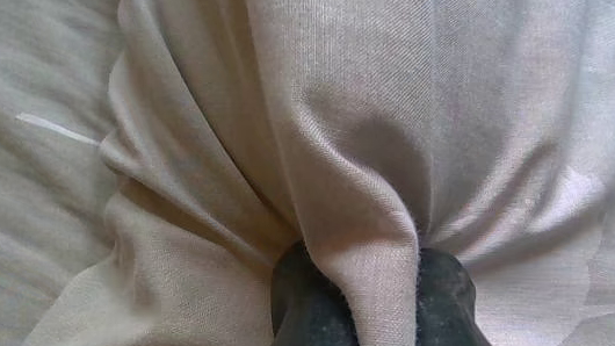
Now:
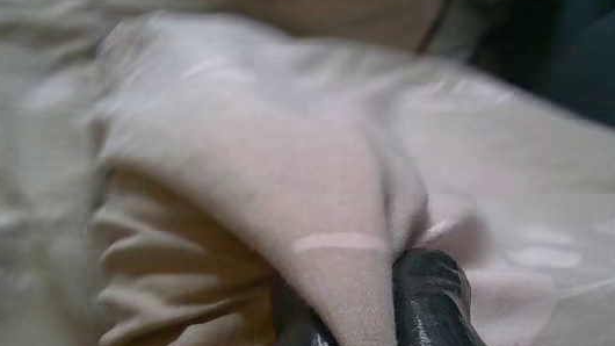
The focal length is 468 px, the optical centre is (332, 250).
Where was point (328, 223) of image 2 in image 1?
moved
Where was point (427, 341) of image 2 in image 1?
on the gripper
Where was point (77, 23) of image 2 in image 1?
out of view
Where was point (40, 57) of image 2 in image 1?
out of view
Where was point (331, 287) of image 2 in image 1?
moved
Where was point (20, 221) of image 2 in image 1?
out of view
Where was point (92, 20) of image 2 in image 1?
out of view
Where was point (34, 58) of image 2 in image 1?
out of view
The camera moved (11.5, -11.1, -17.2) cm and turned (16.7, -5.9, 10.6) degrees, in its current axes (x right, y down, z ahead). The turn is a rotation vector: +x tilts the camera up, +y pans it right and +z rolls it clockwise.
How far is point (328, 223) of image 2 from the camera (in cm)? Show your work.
Same point in image 1: it moved, so can't triangulate
Depth: about 7.8 cm
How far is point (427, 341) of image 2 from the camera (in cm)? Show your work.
Same point in image 1: it moves with the camera, so can't triangulate
Depth: about 6.2 cm
